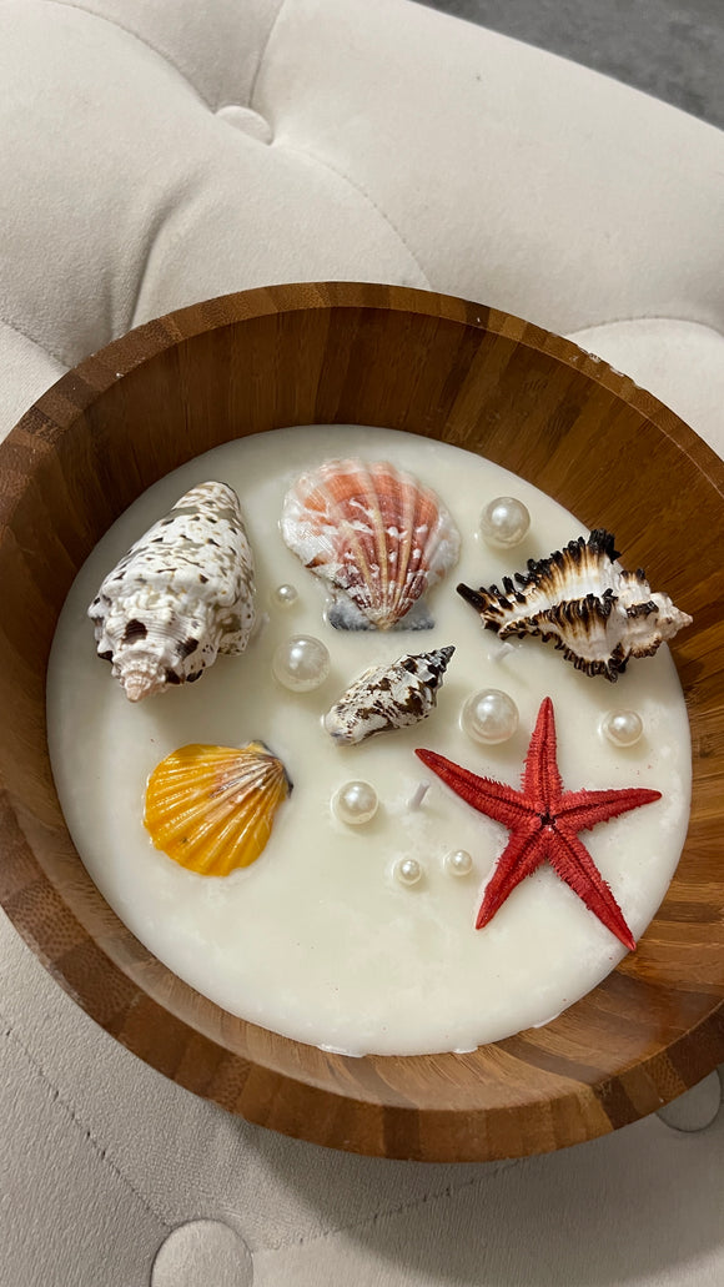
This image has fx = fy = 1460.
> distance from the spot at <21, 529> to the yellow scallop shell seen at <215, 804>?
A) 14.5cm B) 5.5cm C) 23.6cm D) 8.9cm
D) 8.9cm
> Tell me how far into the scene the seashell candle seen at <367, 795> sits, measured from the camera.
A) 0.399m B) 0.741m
A) 0.399m
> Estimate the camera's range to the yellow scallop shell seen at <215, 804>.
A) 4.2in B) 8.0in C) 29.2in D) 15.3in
D) 15.3in
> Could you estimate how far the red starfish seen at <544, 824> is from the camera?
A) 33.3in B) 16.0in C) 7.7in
B) 16.0in
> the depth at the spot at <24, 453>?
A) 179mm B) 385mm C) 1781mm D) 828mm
B) 385mm
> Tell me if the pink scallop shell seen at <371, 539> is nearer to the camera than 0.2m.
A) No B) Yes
A) No
